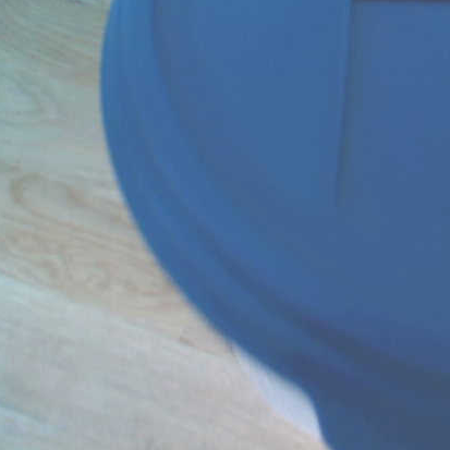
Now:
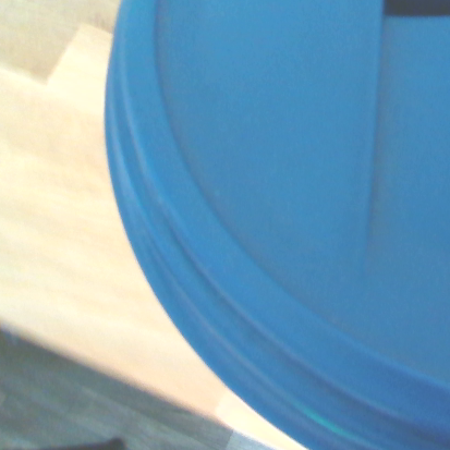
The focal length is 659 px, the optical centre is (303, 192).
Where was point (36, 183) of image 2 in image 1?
out of view
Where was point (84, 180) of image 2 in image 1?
out of view
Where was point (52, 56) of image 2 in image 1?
out of view
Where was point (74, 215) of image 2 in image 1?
out of view
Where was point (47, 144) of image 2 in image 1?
out of view
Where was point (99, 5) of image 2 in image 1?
[150, 432]
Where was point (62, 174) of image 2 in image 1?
out of view
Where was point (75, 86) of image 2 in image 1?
out of view
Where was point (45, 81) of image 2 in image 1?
out of view
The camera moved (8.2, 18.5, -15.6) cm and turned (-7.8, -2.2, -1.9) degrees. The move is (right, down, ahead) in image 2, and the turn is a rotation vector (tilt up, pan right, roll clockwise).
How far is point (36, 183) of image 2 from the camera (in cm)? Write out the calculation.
In image 1: out of view, so can't triangulate
Depth by eye ≈ 41.4 cm
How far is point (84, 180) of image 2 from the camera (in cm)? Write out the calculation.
In image 1: out of view, so can't triangulate
Depth by eye ≈ 41.5 cm
